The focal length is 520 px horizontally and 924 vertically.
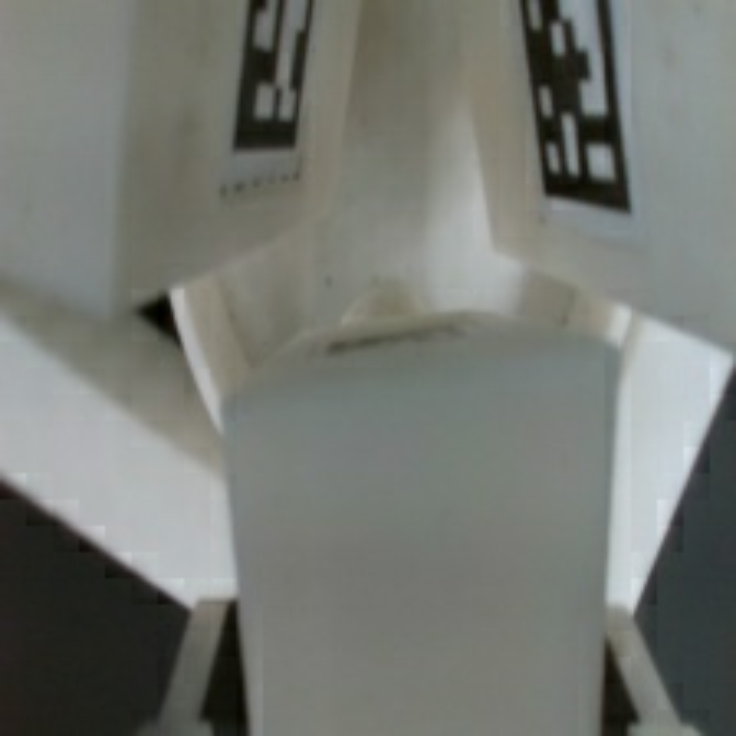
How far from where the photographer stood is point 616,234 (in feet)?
0.226

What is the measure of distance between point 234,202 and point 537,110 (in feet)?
0.152

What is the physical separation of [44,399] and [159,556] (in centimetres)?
3.2

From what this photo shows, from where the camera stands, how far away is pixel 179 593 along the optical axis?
122 millimetres

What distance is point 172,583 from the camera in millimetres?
121

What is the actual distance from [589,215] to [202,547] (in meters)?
0.091

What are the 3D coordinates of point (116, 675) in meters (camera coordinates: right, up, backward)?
(-0.077, -0.053, -0.156)

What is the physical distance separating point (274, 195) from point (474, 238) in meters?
0.062

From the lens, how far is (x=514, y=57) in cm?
8.4

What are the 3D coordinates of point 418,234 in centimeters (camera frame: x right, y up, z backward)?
(1.1, 1.8, -12.8)

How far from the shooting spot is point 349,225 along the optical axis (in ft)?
0.418

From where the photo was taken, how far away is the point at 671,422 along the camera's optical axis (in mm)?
112

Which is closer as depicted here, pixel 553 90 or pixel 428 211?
pixel 553 90

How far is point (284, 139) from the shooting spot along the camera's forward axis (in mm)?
80

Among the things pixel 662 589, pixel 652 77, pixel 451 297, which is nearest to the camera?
pixel 652 77

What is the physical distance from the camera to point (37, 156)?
4.7 centimetres

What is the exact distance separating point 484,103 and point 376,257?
0.129ft

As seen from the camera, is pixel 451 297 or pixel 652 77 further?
pixel 451 297

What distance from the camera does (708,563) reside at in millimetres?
151

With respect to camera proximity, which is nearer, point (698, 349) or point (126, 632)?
point (698, 349)

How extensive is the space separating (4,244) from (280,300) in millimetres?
83

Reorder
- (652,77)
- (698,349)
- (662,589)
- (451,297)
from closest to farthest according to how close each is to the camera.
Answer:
(652,77) → (698,349) → (451,297) → (662,589)

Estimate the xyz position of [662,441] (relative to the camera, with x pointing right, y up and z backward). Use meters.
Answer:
(0.063, -0.010, -0.113)
